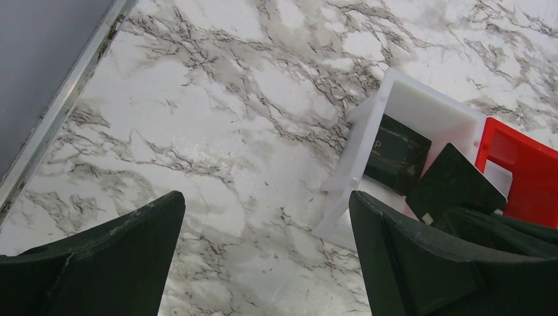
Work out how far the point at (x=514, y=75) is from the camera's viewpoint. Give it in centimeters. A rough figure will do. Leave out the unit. 41
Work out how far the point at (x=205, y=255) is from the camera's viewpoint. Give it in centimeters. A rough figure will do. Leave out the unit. 30
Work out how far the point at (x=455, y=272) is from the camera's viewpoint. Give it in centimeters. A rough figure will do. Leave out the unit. 6
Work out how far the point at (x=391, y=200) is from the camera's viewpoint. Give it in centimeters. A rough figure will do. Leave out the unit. 35
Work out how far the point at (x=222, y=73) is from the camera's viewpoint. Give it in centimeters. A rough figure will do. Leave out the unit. 33
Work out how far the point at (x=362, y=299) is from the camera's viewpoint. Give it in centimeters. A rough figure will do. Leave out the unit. 33
